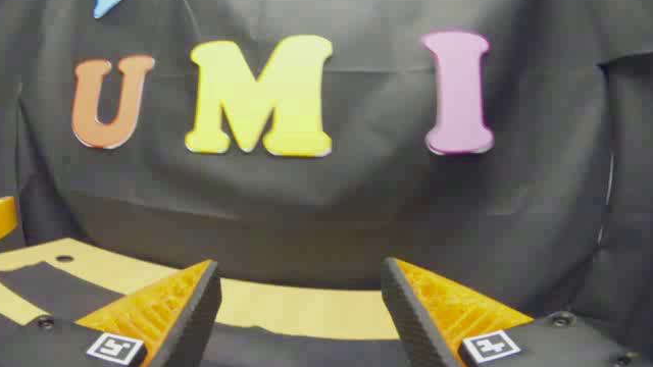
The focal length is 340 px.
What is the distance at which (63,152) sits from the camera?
32.25 inches

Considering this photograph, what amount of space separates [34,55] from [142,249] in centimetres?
93.6

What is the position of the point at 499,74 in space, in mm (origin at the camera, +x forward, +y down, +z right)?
(659, -271, 417)

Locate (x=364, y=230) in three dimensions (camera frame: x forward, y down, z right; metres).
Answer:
(0.722, 0.121, 0.085)

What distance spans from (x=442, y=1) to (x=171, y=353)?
875 mm

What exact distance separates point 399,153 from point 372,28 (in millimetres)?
344

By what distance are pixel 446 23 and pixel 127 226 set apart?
41.10 inches

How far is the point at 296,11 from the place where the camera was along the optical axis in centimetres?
70.6

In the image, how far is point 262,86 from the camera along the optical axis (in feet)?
2.39

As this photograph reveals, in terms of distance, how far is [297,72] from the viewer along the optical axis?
0.72 m

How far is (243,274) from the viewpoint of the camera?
2.507ft

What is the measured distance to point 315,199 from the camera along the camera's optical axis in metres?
0.72

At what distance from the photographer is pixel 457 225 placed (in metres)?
0.71

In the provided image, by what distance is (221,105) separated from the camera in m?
0.74

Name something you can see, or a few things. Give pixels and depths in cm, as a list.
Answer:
- bench (299, 307): 63.8 cm
